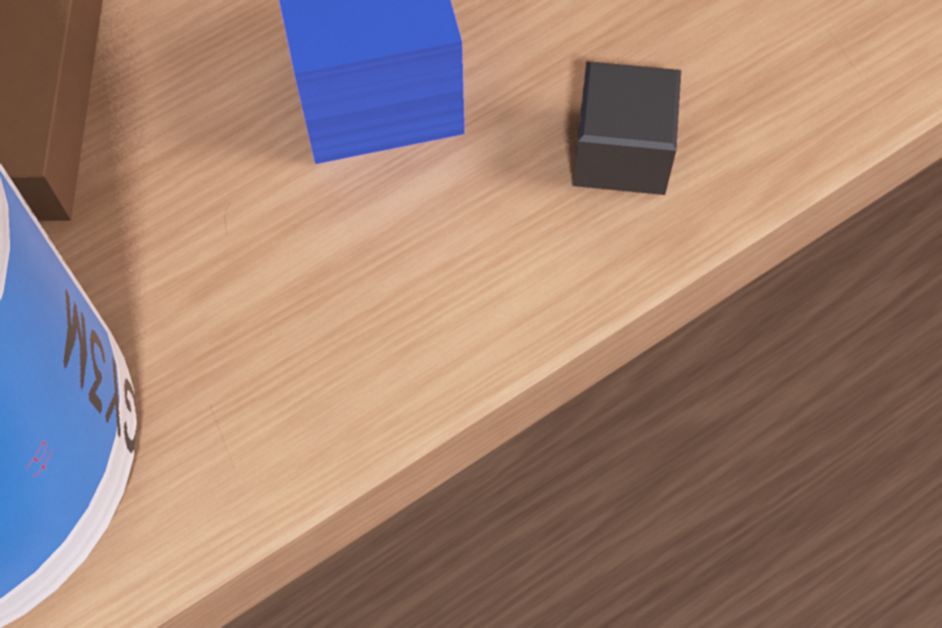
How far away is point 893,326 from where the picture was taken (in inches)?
49.84

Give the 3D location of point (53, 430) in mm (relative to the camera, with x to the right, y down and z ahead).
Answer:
(-71, 20, 219)

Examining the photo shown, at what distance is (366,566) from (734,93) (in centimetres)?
92.5

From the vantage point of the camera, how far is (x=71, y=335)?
0.223 meters

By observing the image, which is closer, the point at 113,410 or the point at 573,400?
the point at 113,410

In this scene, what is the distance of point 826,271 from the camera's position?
1.292 meters

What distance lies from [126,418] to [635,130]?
0.122 meters

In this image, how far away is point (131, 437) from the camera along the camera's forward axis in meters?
0.261

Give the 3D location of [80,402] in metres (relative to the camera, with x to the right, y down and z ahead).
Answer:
(-0.070, 0.016, 0.229)

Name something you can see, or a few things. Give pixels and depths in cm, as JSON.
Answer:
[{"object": "block", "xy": [375, 73], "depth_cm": 27.2}]

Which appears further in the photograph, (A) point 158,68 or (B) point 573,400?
(B) point 573,400

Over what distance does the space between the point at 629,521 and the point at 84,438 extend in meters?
0.992

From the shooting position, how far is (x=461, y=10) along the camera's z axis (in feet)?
1.037

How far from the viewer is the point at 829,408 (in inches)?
48.44

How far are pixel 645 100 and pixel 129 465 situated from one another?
13.4 centimetres

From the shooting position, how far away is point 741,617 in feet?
3.766

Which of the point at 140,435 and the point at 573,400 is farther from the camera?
the point at 573,400

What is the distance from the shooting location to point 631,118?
10.92 inches
